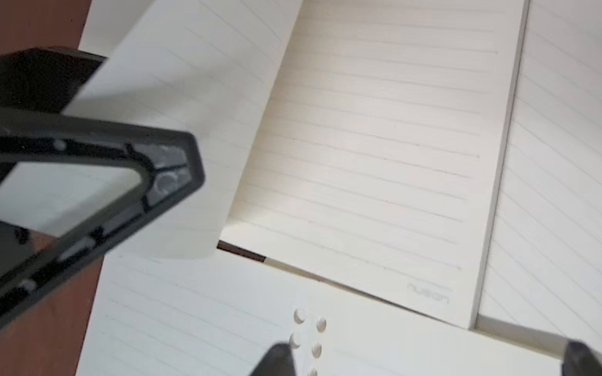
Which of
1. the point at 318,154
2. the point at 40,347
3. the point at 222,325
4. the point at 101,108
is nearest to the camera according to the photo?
the point at 101,108

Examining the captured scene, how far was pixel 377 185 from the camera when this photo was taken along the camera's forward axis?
0.22m

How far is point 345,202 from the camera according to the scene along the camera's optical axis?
234 millimetres

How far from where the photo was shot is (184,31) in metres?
0.17

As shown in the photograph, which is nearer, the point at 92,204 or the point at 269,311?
the point at 92,204

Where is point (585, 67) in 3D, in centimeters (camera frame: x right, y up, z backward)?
(10.4, 4.0, -17.0)

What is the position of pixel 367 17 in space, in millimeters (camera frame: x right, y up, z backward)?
(30, 73, -233)

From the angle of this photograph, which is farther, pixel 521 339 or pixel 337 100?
pixel 337 100

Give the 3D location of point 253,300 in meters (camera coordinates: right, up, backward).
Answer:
(-0.018, -0.046, -0.264)

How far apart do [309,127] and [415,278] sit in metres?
0.08

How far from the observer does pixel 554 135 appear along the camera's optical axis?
0.18 metres

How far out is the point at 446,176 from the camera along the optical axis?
20.3 cm

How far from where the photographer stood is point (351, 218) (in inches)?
9.13

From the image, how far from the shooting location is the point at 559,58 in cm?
17.6

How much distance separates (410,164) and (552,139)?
60mm

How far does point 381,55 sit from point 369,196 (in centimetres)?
5.8

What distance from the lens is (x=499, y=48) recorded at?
0.628 ft

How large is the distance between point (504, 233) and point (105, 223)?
0.426 ft

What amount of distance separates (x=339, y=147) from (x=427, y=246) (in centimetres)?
5.9

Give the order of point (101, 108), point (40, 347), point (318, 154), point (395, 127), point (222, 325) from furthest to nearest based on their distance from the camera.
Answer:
point (40, 347), point (222, 325), point (318, 154), point (395, 127), point (101, 108)

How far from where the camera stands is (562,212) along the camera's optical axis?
17.5 centimetres

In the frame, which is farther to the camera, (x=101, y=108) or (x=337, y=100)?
(x=337, y=100)

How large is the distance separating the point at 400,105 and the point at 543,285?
8.9 cm
